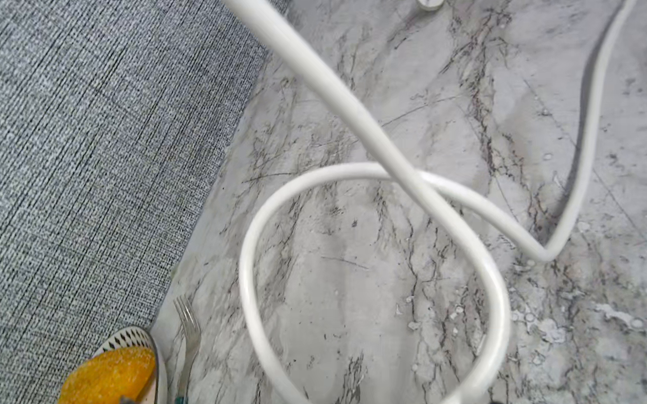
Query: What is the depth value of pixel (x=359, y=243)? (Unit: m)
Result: 0.306
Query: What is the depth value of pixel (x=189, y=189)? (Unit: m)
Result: 0.526
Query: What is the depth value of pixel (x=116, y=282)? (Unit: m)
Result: 0.445
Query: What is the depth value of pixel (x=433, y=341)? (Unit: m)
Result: 0.233
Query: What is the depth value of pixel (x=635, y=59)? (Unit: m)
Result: 0.252
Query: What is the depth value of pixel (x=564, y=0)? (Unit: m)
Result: 0.309
